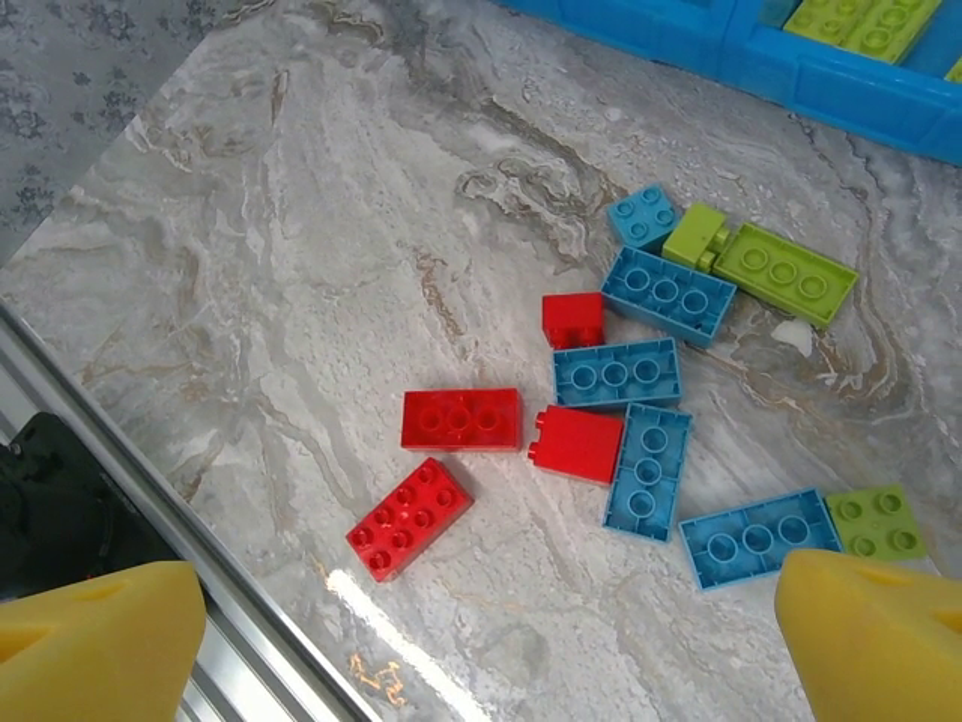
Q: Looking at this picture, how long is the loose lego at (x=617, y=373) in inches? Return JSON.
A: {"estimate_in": 2.6}
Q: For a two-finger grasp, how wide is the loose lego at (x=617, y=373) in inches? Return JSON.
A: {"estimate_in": 1.4}
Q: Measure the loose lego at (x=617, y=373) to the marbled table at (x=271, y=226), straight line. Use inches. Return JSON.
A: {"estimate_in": 10.6}
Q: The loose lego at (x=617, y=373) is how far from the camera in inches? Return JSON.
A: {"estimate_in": 12.2}
